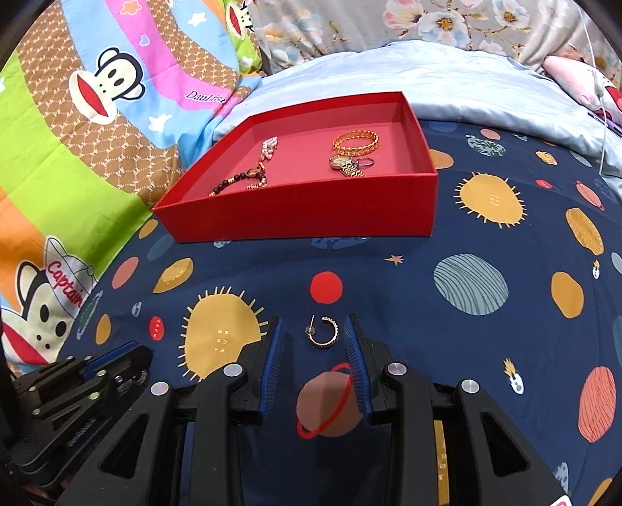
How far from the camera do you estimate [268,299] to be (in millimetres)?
154

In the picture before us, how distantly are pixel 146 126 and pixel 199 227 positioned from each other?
15.30 inches

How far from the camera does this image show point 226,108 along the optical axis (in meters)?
0.464

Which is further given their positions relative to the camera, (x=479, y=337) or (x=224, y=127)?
(x=224, y=127)

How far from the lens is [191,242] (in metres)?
0.229

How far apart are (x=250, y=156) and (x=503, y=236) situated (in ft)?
1.076

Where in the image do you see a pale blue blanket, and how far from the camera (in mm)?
(451, 82), 351 mm

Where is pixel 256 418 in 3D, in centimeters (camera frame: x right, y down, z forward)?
(-1.7, 5.1, 6.3)

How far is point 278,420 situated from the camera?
105 mm

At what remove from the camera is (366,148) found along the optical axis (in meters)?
0.253

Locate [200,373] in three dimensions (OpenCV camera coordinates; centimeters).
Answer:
(-7.1, 7.6, 13.3)

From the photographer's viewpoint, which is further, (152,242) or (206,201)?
(152,242)

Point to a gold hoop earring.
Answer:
(323, 333)

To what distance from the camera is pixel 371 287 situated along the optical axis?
14.0cm

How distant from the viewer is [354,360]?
8.7 centimetres

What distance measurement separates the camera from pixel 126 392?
0.129 m

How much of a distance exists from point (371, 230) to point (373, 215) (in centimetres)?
1.4

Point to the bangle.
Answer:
(355, 142)

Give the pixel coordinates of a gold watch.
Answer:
[346, 165]

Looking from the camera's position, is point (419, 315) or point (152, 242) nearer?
point (419, 315)

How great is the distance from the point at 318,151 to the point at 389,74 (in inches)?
14.65
